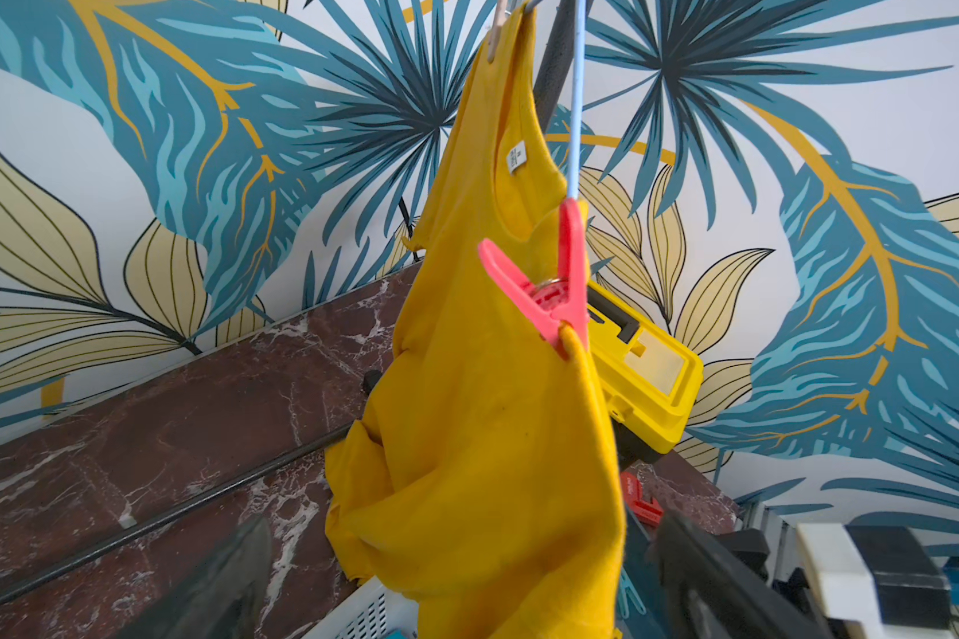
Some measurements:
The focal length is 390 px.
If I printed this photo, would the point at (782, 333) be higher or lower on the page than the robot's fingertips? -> Higher
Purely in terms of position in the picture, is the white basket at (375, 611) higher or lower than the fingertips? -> Lower
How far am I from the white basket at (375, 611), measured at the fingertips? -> Around 33.8 cm
